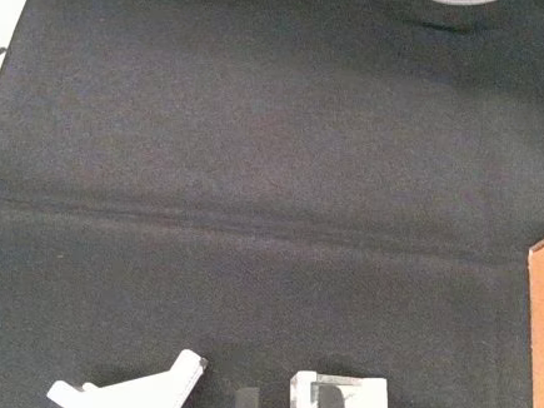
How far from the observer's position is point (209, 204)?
9.06 inches

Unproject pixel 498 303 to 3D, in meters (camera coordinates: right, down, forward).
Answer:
(0.100, 0.044, 0.219)

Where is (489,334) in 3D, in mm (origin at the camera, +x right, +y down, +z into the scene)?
(94, 57, 214)

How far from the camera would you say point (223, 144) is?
0.24m

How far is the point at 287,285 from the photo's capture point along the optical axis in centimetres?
21.8

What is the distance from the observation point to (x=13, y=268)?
215 millimetres

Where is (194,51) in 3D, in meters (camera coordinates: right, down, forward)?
(-0.041, -0.079, 0.261)

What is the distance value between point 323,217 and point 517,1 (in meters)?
0.17

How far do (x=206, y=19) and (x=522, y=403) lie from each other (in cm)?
23.8

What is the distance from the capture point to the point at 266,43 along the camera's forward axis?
0.868 feet

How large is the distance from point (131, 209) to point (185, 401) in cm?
8.9

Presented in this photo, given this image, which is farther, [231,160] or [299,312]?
[231,160]

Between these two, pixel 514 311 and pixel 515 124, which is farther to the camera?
pixel 515 124

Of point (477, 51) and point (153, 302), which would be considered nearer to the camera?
point (153, 302)

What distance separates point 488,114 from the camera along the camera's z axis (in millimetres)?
255

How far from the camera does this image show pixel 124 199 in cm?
22.9

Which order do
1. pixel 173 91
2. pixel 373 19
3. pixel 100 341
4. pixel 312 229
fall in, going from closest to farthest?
pixel 100 341 < pixel 312 229 < pixel 173 91 < pixel 373 19

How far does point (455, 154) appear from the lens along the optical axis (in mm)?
246

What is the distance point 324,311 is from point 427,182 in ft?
0.27

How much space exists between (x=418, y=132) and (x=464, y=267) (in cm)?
7.0

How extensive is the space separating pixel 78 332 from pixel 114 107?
0.367 feet

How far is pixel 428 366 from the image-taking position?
0.681ft

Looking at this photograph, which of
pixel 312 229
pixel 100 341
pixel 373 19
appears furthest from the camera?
pixel 373 19
